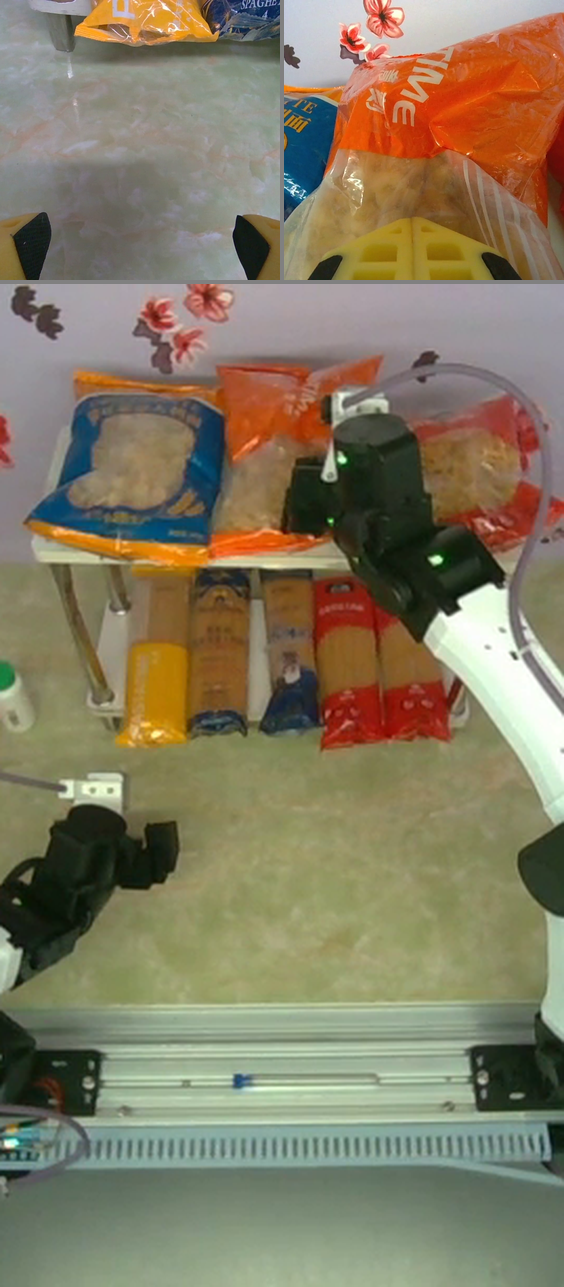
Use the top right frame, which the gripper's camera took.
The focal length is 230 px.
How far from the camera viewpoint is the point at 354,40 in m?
0.34

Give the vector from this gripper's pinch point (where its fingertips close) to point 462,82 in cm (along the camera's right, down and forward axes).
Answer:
(2.6, -6.8, 3.2)

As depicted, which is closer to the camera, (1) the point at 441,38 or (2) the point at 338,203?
(2) the point at 338,203

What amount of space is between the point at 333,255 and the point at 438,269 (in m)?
0.03

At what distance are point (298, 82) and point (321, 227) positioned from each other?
15.45 inches

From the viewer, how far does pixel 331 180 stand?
11.3 cm

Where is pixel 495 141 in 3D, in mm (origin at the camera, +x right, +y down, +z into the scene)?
(42, 1, 136)

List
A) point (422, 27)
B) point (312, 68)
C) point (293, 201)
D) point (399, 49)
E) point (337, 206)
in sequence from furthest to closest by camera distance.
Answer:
point (312, 68) → point (399, 49) → point (422, 27) → point (293, 201) → point (337, 206)

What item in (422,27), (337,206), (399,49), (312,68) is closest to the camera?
(337,206)

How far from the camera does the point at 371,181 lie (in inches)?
4.45

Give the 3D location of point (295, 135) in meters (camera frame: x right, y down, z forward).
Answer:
(-0.100, -0.003, 0.169)

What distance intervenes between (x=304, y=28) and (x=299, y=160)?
0.903 ft

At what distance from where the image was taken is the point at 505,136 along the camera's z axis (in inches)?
5.43

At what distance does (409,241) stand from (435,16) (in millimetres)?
293

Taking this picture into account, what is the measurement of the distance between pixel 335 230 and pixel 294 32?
36.0 cm

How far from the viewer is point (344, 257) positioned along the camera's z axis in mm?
61

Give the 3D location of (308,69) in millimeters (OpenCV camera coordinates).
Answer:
(-205, -126, 389)

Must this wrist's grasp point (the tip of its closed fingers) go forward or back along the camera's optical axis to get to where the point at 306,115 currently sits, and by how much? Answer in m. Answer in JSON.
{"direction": "forward", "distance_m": 0.091}

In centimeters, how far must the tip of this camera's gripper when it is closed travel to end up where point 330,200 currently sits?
4.5

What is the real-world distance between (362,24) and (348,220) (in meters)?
0.30

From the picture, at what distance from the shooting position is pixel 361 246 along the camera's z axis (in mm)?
67

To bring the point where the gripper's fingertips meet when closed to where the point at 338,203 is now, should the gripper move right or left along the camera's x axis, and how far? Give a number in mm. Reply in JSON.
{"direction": "left", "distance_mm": 37}

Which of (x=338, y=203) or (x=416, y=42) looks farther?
(x=416, y=42)

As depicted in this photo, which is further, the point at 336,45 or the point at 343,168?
the point at 336,45

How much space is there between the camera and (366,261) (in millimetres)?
65

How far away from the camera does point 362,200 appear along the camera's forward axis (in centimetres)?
11.0

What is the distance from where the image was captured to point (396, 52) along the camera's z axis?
0.34m
